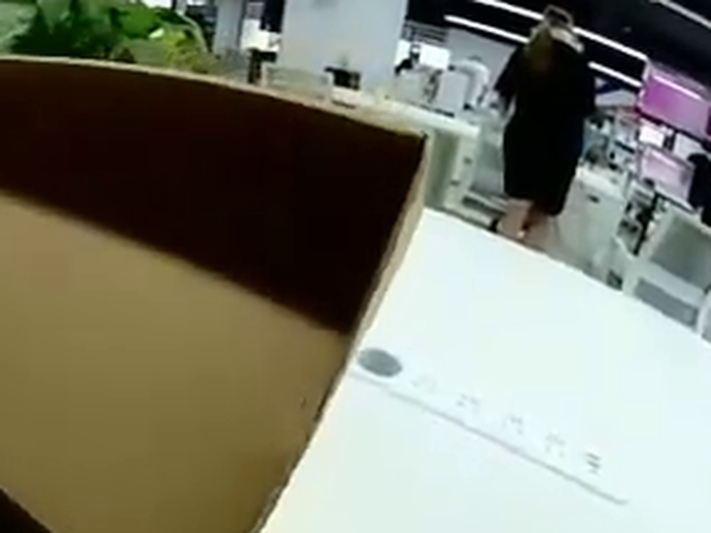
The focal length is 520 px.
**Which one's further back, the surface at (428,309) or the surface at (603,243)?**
surface at (603,243)

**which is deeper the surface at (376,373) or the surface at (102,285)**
surface at (376,373)

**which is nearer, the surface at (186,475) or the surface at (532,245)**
surface at (186,475)

